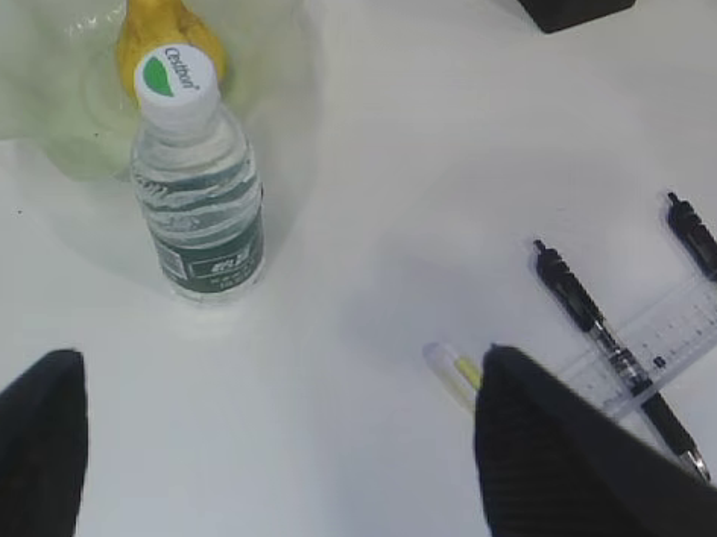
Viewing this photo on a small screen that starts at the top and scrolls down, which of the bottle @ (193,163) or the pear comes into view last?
The bottle
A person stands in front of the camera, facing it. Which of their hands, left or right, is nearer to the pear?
Right
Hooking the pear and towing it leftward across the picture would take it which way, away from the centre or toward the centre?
Away from the centre
